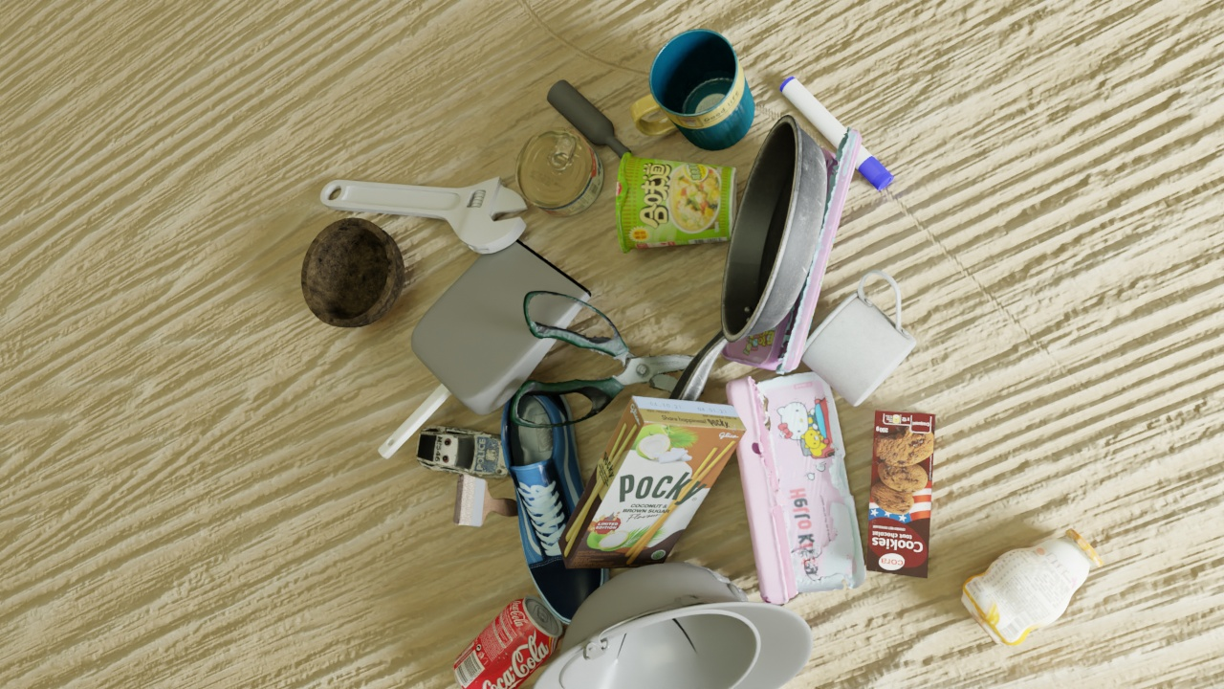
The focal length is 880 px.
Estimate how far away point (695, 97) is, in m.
0.805
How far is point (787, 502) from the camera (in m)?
0.747
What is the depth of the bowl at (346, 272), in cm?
97.9
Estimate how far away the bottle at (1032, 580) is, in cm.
72.3
